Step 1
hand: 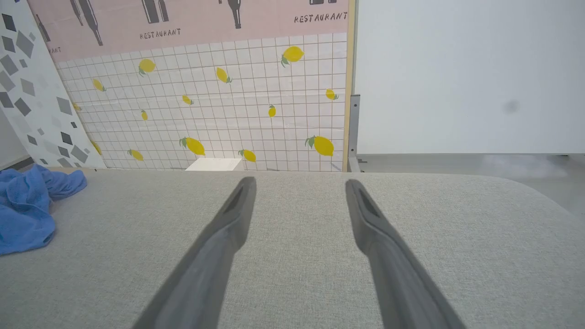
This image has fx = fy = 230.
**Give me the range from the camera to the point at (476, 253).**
Roughly 263mm.

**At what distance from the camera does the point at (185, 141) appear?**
1033mm from the camera.

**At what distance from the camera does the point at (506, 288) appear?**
224mm from the camera.

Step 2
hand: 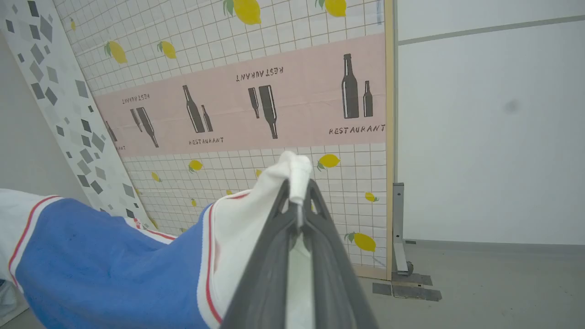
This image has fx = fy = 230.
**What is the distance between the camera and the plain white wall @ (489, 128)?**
The depth is 767mm.

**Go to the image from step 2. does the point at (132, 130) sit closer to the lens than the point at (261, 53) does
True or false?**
false

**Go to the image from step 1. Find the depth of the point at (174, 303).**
Around 56mm.

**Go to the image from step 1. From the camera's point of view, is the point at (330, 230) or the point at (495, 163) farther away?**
The point at (495, 163) is more distant.

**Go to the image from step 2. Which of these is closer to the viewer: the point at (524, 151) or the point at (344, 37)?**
The point at (344, 37), by the look of it.

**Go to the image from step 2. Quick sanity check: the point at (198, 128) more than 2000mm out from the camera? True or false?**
false

